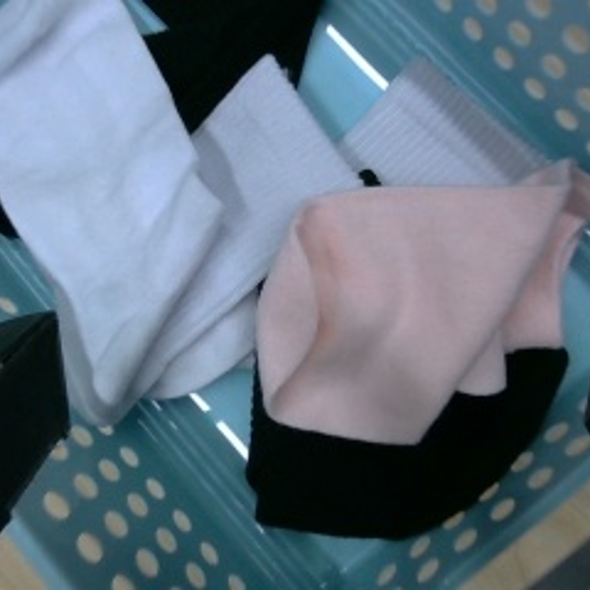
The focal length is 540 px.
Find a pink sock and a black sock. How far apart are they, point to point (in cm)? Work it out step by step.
Pink sock: at (409, 296), depth ~ 16.7 cm
Black sock: at (372, 480), depth ~ 18.5 cm
Difference in the image plane ~ 6.5 cm
Depth difference = 18.5 - 16.7 = 1.8 cm
Straight-line distance = sqrt(difference in the image plane**2 + depth difference**2) = sqrt(6.5**2 + 1.8**2) = 6.7 cm
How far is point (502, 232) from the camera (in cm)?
15.7
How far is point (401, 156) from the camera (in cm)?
20.2
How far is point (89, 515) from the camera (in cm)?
15.8
